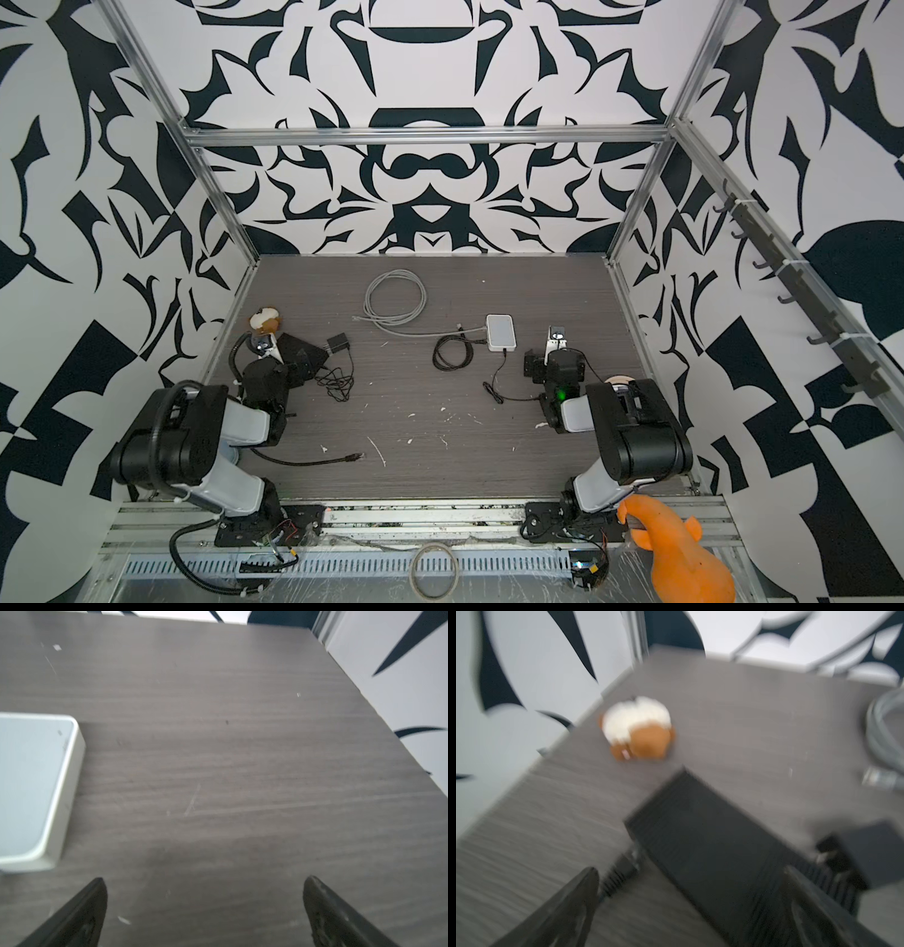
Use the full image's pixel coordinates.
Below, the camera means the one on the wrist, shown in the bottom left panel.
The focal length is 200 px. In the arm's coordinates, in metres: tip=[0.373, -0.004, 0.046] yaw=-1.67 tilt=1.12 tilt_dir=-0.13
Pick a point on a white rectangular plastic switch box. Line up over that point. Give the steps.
White rectangular plastic switch box: pixel (1, 788)
Spot straight below the gripper: (200, 897)
Offset right in the picture: about -0.127 m
Offset up in the picture: about 0.052 m
Picture right, in the arm's axes = (cos(yaw), sin(yaw)) = (cos(-1.67), sin(-1.67)) = (-0.099, -0.995)
Picture up, in the arm's axes = (-sin(yaw), cos(yaw)) = (0.995, -0.099)
Move = offset right * picture right + offset up * picture up = -0.127 * (-0.099, -0.995) + 0.052 * (0.995, -0.099) = (0.064, 0.121) m
Target = tip + move = (0.373, -0.004) + (0.064, 0.121) = (0.437, 0.117) m
Length of the move = sqrt(0.064^2 + 0.121^2) = 0.137 m
Lined up already (within 0.02 m)? 0.137 >= 0.02, so no
